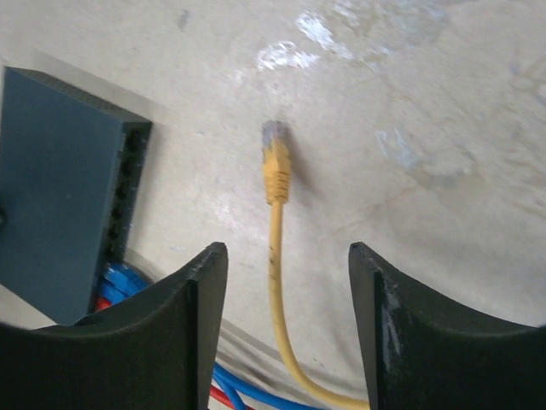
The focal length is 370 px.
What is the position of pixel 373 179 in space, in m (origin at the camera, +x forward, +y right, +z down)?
(0.185, 0.051, -0.013)

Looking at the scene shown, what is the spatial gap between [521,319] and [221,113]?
18.7 centimetres

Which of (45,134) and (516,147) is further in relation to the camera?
(45,134)

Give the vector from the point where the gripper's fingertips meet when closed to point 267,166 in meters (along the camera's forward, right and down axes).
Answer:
(0.043, -0.008, -0.048)

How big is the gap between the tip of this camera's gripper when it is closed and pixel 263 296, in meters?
0.082

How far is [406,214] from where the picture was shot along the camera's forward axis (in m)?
0.181

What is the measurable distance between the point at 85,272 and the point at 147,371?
207 millimetres

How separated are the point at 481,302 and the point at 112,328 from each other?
17.1 cm

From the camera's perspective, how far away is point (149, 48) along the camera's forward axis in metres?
0.223

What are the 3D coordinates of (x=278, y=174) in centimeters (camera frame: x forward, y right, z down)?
(18.5, 0.3, -1.5)

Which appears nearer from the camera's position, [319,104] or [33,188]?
[319,104]

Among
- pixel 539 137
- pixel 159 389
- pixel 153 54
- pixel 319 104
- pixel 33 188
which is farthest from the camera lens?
pixel 33 188

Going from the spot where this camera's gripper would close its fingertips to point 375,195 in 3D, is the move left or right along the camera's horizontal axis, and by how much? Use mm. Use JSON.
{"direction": "right", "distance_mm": 46}

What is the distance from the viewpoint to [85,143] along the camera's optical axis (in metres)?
0.224

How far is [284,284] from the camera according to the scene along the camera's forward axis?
21.6 cm

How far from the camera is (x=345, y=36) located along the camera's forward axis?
17.8 cm

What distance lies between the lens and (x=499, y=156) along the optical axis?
160mm

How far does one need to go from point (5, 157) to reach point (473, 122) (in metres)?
0.284

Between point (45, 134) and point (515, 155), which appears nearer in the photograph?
point (515, 155)

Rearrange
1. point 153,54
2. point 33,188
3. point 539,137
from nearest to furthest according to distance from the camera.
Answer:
point 539,137 → point 153,54 → point 33,188

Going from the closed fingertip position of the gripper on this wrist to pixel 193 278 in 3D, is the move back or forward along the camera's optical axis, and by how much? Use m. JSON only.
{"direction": "back", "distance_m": 0.046}

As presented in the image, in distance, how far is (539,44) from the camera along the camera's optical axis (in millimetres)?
147

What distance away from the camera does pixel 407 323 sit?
0.238ft

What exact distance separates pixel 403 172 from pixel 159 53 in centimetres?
15.6

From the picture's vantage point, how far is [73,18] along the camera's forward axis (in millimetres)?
242

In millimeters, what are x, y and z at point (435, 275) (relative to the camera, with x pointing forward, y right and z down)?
(181, 82, 35)

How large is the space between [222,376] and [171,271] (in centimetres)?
7.4
